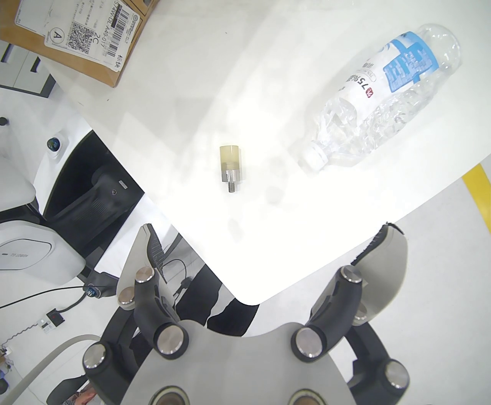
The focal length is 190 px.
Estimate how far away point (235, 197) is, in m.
0.28
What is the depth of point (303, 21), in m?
0.21
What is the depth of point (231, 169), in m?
0.25
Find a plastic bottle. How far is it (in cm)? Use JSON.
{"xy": [394, 84], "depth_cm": 16.8}
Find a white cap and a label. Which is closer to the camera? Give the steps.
White cap: pixel (312, 155), depth ≈ 20.6 cm
Label: pixel (397, 66), depth ≈ 16.0 cm
Compare the depths: 16.0 < 20.6
Closer to the camera: label
